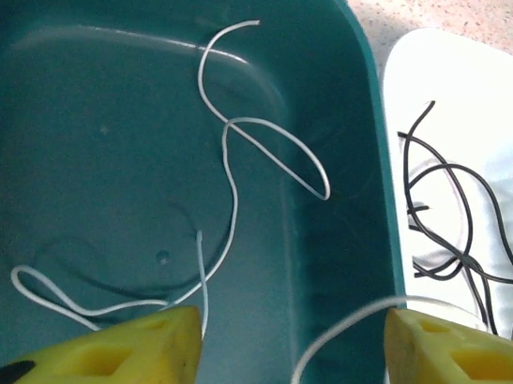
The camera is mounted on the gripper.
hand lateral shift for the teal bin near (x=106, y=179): left: 0.082 metres
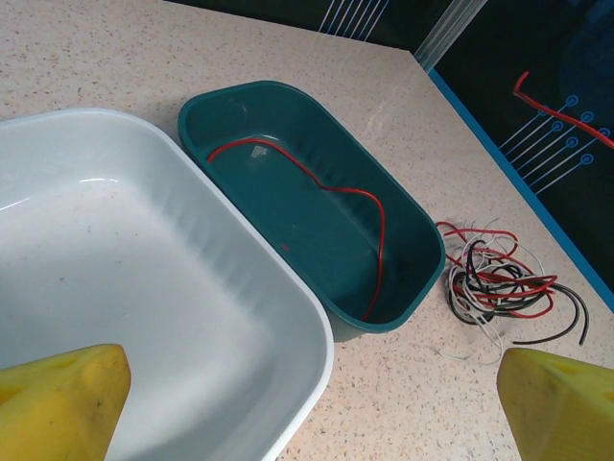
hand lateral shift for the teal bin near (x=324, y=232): right: 0.012 metres
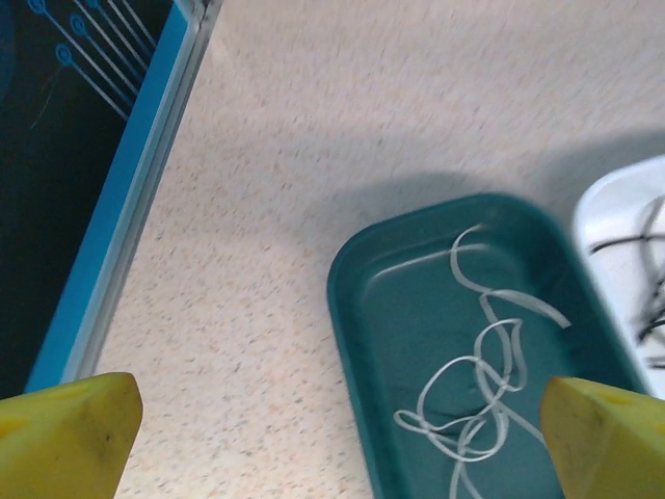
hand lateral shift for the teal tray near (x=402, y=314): right: 0.051 metres
